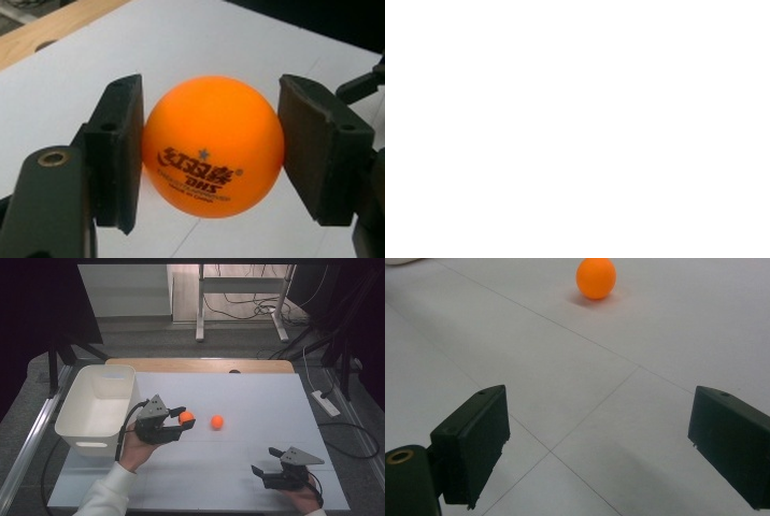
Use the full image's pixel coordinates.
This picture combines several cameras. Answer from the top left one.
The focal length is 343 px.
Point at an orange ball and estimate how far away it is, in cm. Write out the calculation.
Location: (214, 147)
Opposite edges: (213, 76), (213, 217)
Apparent size = 217 - 76 = 141 px
Actual size ≈ 4.4 cm
Distance = focal length × actual size / apparent size = 343 × 4.4 / 141 = 10.7 cm
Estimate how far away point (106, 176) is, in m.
0.084
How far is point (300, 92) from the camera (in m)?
0.102
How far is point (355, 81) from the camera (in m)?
0.334
